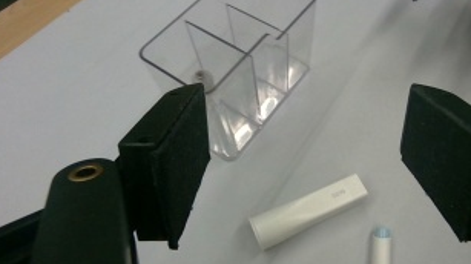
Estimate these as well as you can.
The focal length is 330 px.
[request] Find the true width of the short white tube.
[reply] About 0.8 inches.
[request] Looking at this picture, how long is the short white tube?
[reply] I make the short white tube about 3.5 inches.
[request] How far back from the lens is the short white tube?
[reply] Maybe 9.5 inches.
